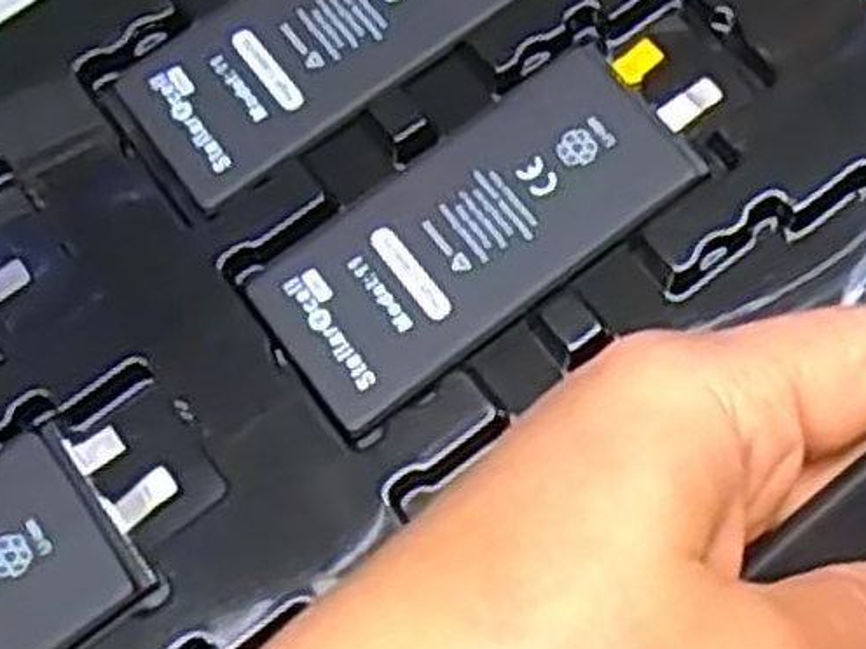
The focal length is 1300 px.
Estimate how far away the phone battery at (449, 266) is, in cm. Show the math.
Endpoints: (295, 367), (651, 109)
Real span ≈ 9.7 cm
Apparent span = √((651 − 295)² + (367 − 109)²) = 440 px
Distance from the camera = focal length × real span ÷ apparent span = 1300 × 9.7 ÷ 440 = 28.7 cm
